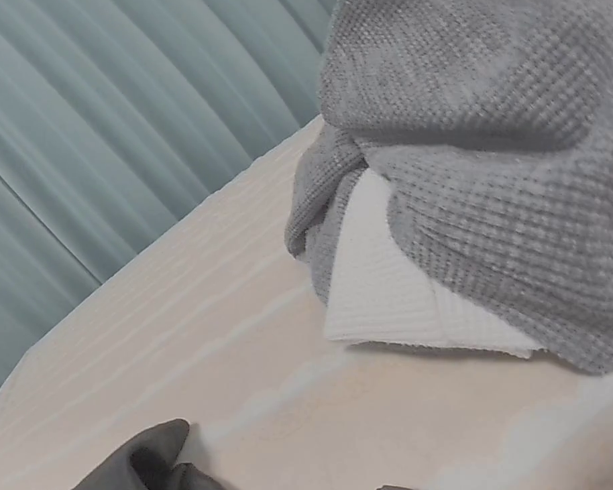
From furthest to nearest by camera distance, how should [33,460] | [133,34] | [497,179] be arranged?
[133,34]
[33,460]
[497,179]

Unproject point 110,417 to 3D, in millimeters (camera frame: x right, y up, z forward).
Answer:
(-147, -130, 214)

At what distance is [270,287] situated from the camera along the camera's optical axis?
24.5 cm

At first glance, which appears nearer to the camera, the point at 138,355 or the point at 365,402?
the point at 365,402

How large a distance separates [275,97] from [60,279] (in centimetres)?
111.7

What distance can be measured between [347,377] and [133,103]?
4.164 ft

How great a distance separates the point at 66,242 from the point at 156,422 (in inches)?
51.85

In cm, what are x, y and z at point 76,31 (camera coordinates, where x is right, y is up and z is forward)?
(-73.2, 80.4, 98.0)

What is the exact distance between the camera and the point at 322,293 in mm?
177

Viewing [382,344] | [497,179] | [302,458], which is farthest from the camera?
[382,344]

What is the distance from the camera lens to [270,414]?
13.7 centimetres

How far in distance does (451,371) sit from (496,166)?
66 mm

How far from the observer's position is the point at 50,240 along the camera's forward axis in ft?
3.785

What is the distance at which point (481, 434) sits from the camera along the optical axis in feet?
0.291

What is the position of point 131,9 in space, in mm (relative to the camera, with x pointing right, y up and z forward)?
(-531, 845, 1012)

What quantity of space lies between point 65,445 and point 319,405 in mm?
246

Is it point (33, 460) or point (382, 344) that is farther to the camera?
point (33, 460)

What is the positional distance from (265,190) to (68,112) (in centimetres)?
100.6

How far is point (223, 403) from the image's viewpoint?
0.160m

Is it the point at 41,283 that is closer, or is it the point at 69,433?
the point at 69,433

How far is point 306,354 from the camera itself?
0.161 meters

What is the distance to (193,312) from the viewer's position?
0.295 metres

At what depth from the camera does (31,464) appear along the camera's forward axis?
0.215 m
